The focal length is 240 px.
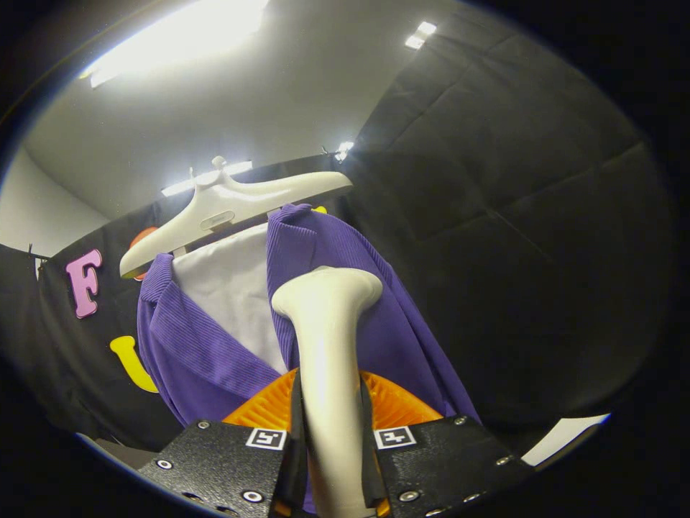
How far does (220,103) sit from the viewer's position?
152.2cm

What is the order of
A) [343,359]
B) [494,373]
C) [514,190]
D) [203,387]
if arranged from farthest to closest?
[494,373] > [514,190] > [203,387] > [343,359]

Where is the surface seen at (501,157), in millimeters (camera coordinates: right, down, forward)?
(383, -284, 426)

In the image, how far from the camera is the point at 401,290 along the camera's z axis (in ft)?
0.94

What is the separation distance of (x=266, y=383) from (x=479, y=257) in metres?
0.63

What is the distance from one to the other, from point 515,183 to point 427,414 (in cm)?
58.1

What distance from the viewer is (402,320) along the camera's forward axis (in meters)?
0.26

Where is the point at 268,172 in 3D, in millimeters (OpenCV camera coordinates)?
(-388, -521, 1102)

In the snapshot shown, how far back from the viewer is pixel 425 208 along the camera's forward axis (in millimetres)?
741

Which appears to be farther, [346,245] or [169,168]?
[169,168]

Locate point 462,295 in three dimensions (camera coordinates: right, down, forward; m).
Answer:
(0.378, 0.128, 0.681)

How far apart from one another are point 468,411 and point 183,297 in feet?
1.39

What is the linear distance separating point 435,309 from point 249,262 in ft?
2.42

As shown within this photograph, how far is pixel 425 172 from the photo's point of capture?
2.233ft

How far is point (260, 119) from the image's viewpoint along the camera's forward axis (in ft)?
6.75

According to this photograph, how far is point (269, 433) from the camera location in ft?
0.19

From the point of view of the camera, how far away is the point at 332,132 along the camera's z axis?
2895mm

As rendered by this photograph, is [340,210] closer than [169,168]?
Yes

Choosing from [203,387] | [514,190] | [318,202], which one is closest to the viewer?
[203,387]

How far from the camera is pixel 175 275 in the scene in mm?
235

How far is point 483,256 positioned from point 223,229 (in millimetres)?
628

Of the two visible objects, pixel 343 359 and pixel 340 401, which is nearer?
pixel 340 401

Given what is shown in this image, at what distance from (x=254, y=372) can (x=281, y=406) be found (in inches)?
5.74
